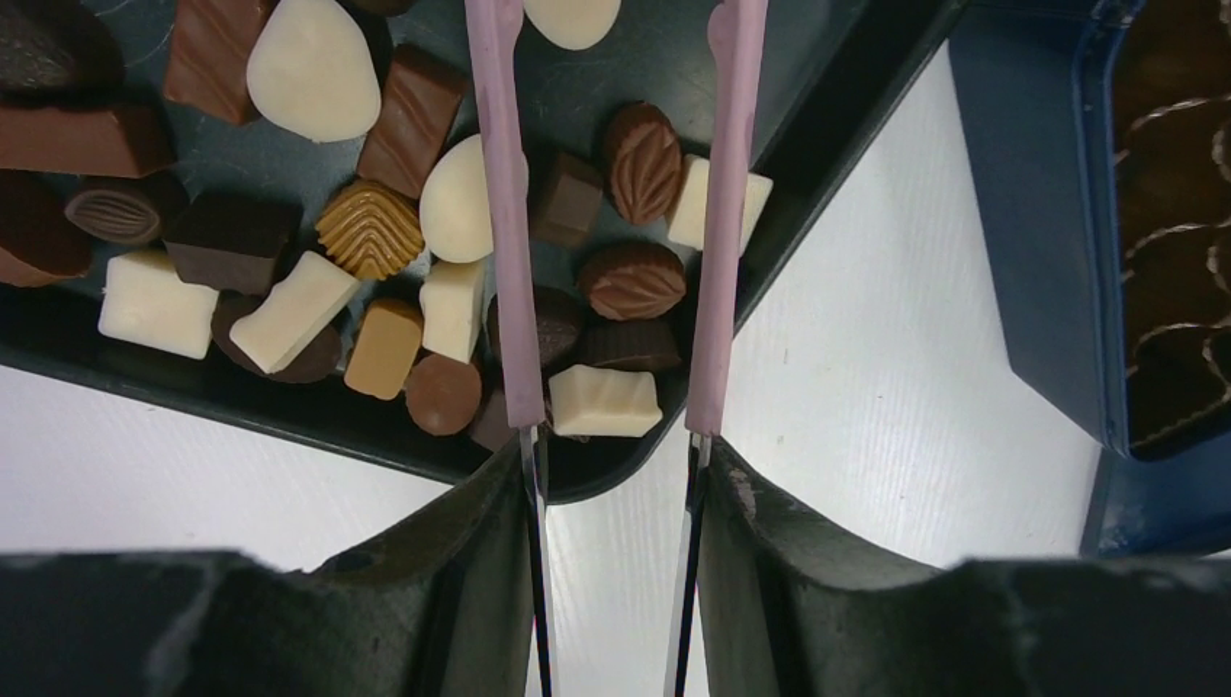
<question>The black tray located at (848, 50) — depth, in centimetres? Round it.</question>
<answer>Roughly 19 cm.</answer>
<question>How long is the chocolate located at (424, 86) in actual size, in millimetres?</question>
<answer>Roughly 36 mm.</answer>
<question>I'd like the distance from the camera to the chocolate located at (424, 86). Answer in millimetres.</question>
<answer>Roughly 162 mm.</answer>
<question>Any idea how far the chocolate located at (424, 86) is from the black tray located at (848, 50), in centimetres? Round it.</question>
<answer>Roughly 12 cm.</answer>
